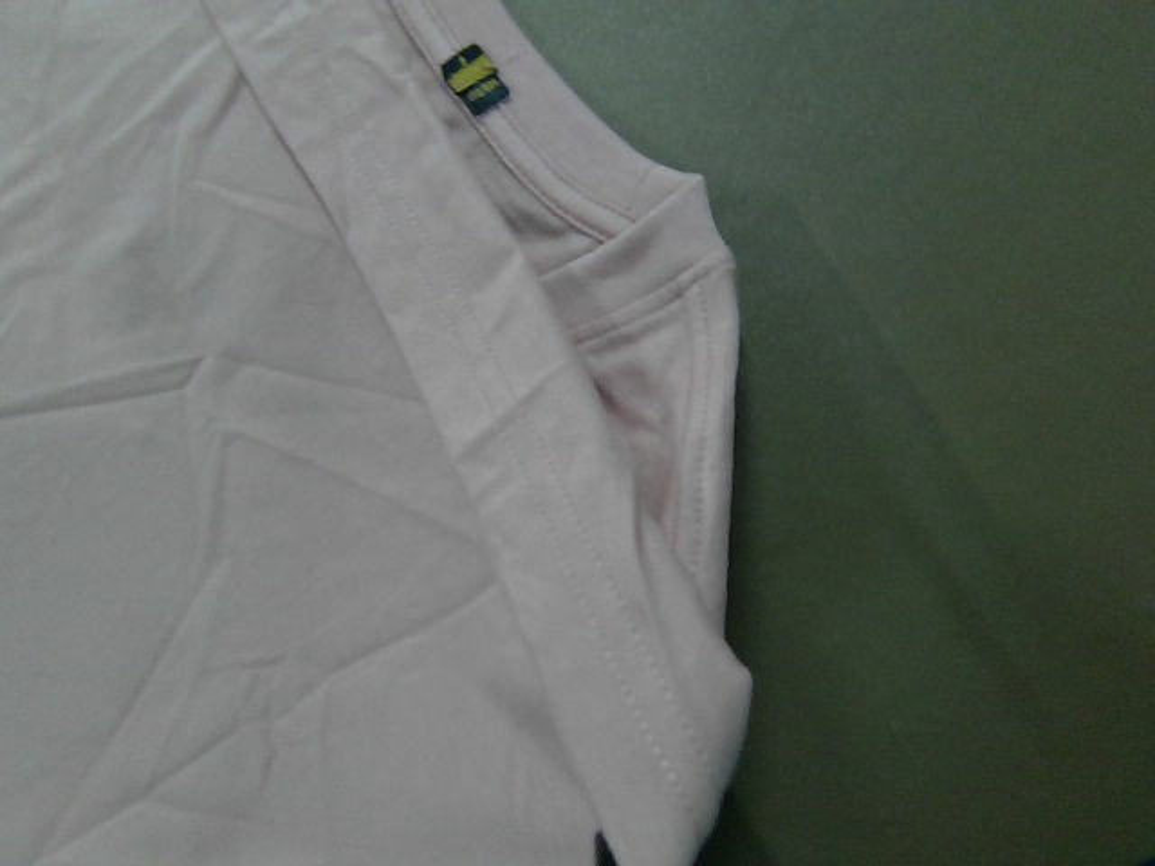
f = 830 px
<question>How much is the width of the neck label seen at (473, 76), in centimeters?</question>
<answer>Approximately 1.3 cm.</answer>
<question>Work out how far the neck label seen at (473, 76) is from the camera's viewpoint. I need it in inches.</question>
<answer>I'd estimate 8.4 in.</answer>
